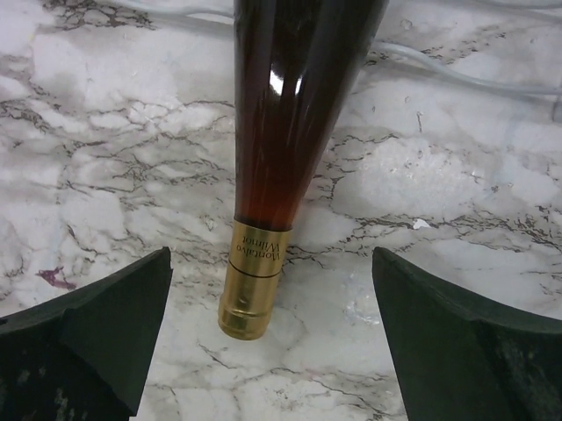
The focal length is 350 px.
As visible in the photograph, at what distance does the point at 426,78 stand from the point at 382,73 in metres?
0.024

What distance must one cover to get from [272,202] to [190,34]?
0.374ft

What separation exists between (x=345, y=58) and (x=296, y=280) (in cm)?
12.5

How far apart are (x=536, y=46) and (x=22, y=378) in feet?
0.812

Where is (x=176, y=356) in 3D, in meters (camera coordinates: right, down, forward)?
(-0.070, 0.093, 0.222)

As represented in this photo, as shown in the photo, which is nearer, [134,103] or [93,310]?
[93,310]

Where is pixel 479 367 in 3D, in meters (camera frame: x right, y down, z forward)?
(0.039, 0.031, 0.067)

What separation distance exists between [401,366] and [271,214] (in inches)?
3.28

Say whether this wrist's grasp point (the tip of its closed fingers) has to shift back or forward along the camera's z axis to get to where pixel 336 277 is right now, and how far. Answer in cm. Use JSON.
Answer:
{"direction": "forward", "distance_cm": 5.6}

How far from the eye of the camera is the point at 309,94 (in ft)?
0.468

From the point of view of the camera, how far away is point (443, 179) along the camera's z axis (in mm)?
192

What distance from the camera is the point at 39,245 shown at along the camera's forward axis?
0.222 metres

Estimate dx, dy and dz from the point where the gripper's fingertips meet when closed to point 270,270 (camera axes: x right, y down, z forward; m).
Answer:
(-0.001, 0.009, 0.021)

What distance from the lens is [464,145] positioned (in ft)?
0.620

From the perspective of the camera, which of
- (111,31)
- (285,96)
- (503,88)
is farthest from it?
(111,31)

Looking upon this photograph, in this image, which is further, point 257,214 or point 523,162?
point 523,162

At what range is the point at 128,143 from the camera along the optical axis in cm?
20.7

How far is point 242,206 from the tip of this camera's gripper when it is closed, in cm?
3.1

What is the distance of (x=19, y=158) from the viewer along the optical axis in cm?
21.5

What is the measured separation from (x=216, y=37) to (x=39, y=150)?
132 millimetres

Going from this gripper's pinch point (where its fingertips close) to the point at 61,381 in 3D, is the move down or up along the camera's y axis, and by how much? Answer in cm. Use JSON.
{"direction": "down", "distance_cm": 1.8}

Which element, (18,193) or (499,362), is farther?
(18,193)

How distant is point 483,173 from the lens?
190 mm

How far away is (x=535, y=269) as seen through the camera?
194 millimetres

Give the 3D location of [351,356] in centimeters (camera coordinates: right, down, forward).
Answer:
(4.2, 8.8, 21.1)

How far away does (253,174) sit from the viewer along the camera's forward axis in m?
0.159

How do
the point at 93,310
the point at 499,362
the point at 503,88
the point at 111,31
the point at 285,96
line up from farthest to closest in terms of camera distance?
the point at 111,31 → the point at 503,88 → the point at 285,96 → the point at 93,310 → the point at 499,362
